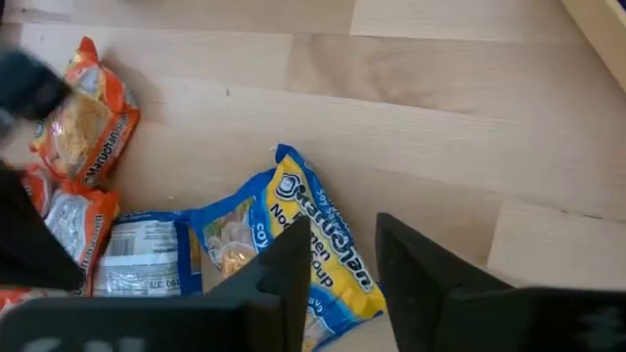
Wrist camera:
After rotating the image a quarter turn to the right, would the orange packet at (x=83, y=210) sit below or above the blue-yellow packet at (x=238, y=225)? above
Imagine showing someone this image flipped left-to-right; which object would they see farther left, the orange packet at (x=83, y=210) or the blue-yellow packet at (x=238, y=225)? the blue-yellow packet
